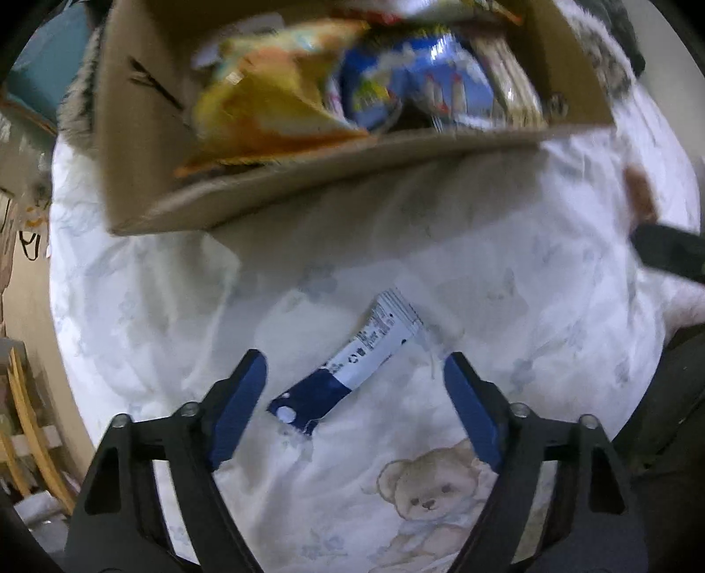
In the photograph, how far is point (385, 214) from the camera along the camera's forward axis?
0.152 m

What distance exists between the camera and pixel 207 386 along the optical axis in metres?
0.129

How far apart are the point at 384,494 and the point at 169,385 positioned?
14.1 centimetres

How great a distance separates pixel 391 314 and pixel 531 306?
3.76 inches

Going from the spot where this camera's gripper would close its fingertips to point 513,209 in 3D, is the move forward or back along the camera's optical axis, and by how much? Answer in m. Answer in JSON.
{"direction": "forward", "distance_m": 0.029}

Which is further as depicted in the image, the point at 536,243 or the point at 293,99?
the point at 536,243

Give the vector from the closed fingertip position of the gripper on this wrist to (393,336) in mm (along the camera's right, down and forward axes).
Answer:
(20, -8, 5)

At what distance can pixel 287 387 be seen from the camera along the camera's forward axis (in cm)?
13.2

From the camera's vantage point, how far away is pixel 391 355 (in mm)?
135

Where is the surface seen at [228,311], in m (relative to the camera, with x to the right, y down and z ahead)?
(-0.068, 0.016, 0.136)

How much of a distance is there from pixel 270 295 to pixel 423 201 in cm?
10.5

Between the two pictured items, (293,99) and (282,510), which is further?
(282,510)

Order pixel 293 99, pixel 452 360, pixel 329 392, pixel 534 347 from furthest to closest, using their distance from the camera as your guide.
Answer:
pixel 534 347 > pixel 329 392 > pixel 452 360 > pixel 293 99

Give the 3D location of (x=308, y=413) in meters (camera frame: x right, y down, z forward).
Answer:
(-0.023, 0.065, 0.123)

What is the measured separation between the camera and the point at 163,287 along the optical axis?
0.446 ft

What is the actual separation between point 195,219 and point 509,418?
0.455ft

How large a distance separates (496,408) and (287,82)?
0.127 metres

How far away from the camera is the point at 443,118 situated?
11.9cm

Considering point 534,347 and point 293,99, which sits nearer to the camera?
point 293,99

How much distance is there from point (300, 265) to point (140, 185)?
91 millimetres

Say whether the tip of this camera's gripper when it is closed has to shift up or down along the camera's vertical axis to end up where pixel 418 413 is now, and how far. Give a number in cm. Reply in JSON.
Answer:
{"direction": "down", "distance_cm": 3.6}

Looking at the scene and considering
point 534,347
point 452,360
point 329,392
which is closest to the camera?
point 452,360

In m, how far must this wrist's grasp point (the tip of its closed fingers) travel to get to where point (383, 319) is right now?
0.023

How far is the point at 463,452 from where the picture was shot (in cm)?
12.6

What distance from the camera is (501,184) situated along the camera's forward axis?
0.532ft

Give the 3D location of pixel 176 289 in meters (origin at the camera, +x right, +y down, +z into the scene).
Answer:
(-0.105, 0.004, 0.136)

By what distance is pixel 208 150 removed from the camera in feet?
0.301
